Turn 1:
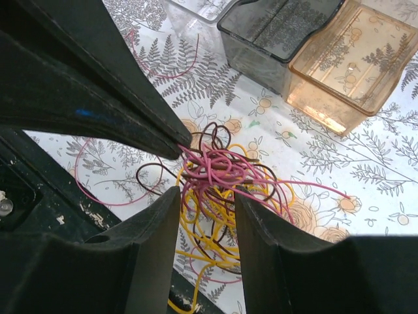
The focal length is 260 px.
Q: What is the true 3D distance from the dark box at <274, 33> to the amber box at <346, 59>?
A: 8.7 centimeters
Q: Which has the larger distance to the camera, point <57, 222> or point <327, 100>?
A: Point <57, 222>
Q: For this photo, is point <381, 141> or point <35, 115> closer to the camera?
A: Point <35, 115>
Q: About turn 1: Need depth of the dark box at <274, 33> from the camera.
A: 30.3 centimeters
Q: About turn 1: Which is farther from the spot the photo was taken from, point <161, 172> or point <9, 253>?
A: Point <161, 172>
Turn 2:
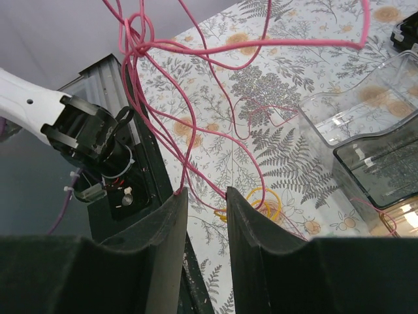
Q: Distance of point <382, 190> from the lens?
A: 31.7 centimeters
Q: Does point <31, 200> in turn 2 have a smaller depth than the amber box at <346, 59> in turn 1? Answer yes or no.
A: No
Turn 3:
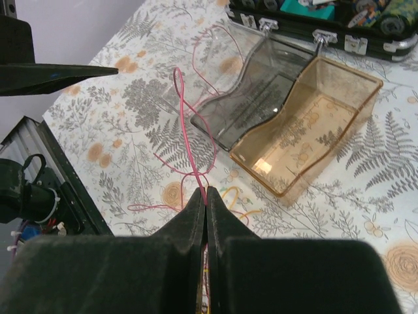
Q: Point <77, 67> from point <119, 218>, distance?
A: 27.1 centimeters
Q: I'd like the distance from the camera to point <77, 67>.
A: 20.2 centimeters
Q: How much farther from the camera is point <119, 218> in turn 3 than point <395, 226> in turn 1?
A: 17.8 centimeters
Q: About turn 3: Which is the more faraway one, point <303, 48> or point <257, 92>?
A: Point <257, 92>
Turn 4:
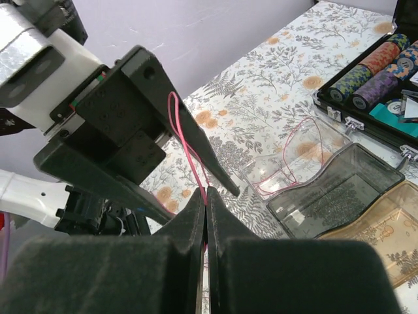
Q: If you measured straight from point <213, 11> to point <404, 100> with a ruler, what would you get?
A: 50.0 centimeters
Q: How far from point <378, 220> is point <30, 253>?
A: 41.7 centimeters
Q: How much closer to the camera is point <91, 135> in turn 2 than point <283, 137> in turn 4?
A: 16.3 centimeters
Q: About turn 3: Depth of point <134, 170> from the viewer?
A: 43.9 centimeters
